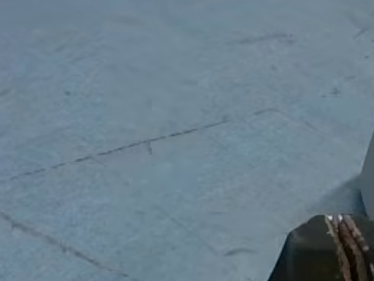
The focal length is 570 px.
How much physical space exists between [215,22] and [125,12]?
42 millimetres

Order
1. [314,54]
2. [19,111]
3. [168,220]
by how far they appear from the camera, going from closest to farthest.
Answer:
[168,220] → [19,111] → [314,54]

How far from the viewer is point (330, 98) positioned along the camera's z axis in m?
0.228

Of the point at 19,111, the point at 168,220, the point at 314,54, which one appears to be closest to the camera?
the point at 168,220

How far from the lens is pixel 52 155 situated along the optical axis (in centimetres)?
18.5

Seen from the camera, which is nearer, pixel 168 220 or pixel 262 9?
pixel 168 220

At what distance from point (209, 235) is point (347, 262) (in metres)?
0.086

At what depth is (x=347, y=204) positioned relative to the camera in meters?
0.175

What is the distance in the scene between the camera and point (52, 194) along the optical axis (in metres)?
0.170

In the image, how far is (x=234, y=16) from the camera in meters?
0.283

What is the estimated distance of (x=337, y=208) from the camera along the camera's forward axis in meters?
0.172

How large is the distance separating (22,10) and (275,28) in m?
0.115

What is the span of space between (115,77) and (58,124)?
1.44 inches

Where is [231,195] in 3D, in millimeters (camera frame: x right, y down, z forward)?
(14, 17, 174)

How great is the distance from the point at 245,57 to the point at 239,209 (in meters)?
0.099

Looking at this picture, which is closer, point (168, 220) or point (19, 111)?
point (168, 220)

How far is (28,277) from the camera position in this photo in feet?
0.474

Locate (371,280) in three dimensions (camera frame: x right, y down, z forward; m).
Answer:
(0.024, 0.018, 0.070)

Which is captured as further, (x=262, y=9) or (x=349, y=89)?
(x=262, y=9)

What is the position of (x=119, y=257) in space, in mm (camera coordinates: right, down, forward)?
(-17, 31, 152)

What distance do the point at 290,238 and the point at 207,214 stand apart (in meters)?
0.086

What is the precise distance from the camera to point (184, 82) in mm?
228

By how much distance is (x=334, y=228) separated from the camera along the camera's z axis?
85mm
